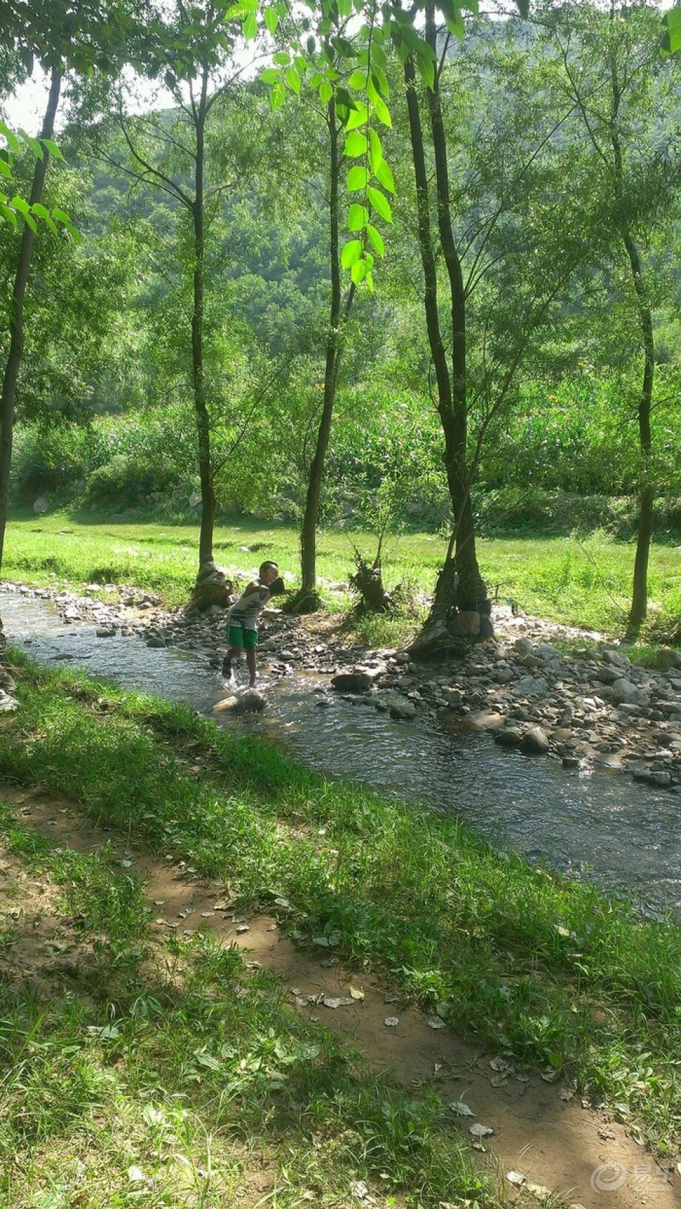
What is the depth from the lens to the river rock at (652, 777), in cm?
784.8
